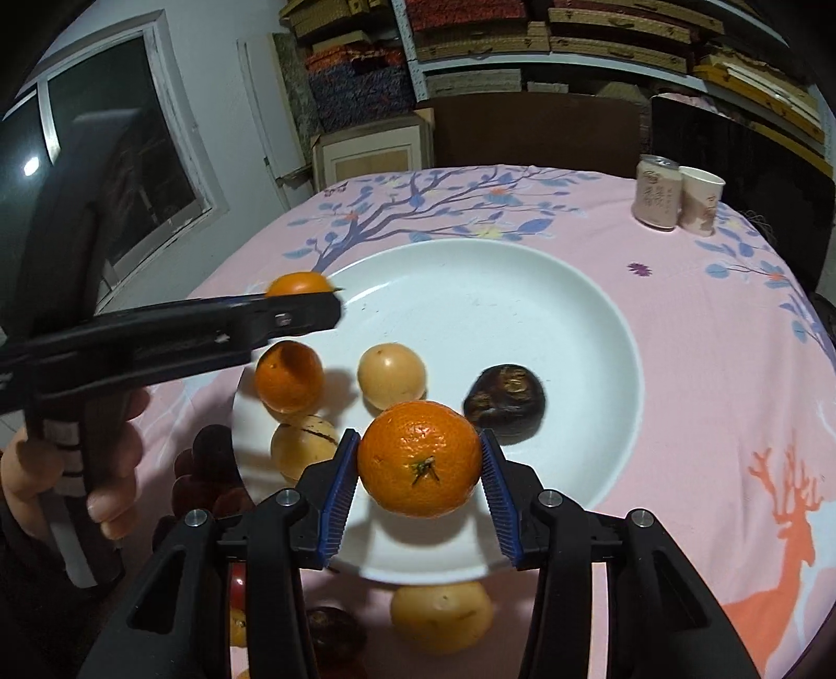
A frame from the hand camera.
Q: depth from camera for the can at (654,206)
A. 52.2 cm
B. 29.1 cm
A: B
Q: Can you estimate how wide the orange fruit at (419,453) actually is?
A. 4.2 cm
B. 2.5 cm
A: A
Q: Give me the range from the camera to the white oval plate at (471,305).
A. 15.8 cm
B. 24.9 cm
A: B
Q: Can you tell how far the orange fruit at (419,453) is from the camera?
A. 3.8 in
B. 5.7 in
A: A
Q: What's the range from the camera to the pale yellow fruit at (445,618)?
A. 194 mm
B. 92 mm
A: B
